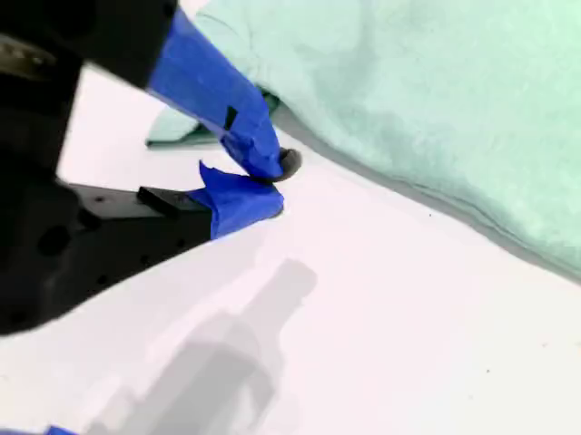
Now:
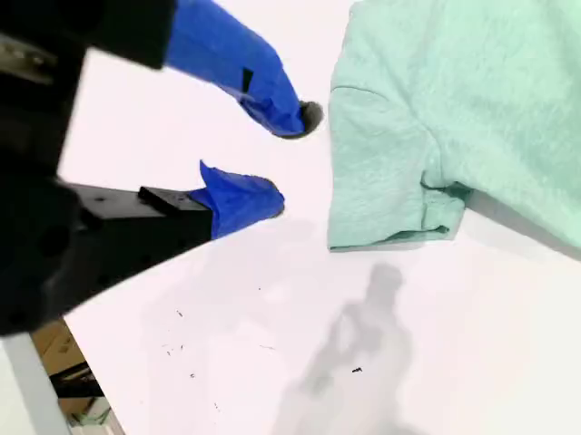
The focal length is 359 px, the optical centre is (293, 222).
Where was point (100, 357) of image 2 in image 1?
out of view
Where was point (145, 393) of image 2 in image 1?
out of view
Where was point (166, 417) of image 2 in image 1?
out of view
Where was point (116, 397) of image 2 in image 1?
out of view
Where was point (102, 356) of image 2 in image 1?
out of view
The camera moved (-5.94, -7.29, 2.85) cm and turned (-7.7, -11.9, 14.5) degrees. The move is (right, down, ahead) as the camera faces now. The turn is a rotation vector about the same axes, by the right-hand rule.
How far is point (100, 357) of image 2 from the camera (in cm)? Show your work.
Same point in image 1: out of view, so can't triangulate
Depth ≈ 27.8 cm
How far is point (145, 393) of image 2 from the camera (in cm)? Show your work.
Same point in image 1: out of view, so can't triangulate
Depth ≈ 24.5 cm
